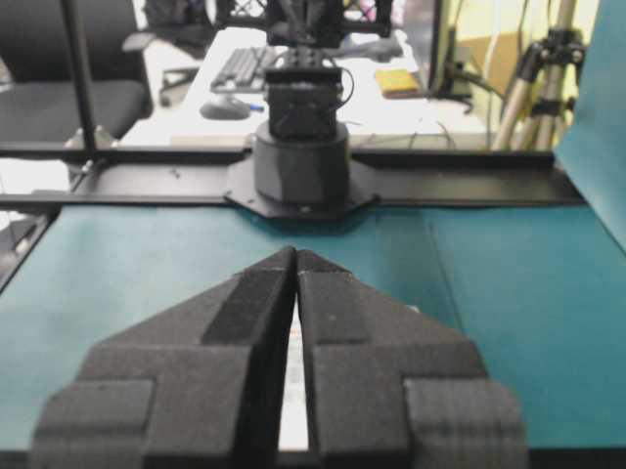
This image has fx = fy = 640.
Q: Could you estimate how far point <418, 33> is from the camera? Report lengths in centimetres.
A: Its depth is about 143.4 centimetres.
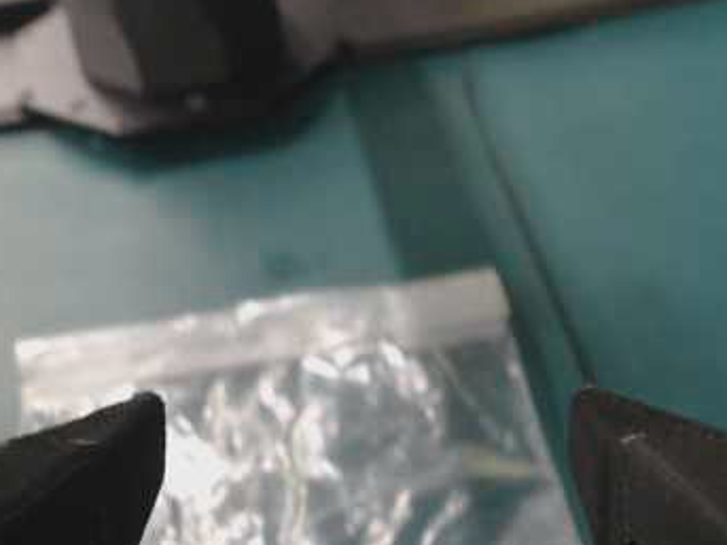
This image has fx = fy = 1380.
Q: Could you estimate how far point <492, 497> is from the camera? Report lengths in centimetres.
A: Its depth is about 53.3 centimetres.
